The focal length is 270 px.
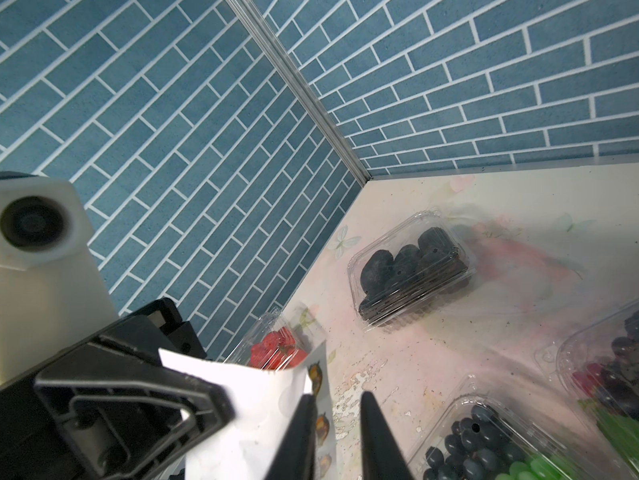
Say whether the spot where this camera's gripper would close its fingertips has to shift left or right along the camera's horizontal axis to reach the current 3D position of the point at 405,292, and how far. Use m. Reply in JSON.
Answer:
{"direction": "right", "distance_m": 0.131}

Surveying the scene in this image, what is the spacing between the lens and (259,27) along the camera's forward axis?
25.83 inches

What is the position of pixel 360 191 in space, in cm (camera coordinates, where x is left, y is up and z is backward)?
(-13.0, 13.9, -84.2)

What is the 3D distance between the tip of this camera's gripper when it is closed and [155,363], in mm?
75

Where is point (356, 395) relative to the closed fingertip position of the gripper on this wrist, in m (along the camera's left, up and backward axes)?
(-0.059, -0.191, -0.353)

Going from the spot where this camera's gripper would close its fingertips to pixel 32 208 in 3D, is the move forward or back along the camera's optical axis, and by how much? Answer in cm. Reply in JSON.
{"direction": "forward", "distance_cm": 1.8}

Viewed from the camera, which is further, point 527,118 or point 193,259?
point 193,259

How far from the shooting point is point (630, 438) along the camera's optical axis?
0.194 m

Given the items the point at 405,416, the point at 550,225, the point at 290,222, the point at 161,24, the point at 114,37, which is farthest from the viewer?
the point at 290,222

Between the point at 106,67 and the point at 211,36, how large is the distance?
21.5 cm

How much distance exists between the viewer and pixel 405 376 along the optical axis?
412mm

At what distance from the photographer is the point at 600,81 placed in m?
0.379

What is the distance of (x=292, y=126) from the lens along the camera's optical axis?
75.0cm

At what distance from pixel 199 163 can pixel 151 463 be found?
2.007 feet

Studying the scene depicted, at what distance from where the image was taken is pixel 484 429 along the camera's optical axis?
0.262 meters

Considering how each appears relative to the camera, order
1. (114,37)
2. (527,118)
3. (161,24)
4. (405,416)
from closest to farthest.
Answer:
(405,416), (527,118), (114,37), (161,24)

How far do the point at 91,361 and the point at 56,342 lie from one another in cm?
2.5

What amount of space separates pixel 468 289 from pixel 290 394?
0.425 metres

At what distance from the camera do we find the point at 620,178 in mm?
385

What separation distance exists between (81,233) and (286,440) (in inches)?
4.76

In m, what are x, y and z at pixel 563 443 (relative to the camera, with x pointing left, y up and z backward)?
(-0.255, -0.198, -0.264)

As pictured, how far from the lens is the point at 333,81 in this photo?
670 mm

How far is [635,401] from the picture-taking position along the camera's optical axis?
0.204 metres

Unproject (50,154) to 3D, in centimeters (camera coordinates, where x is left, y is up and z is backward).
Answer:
(47.3, 14.0, -50.0)

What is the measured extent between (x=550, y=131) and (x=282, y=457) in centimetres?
62.4

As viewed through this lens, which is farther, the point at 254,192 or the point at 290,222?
the point at 290,222
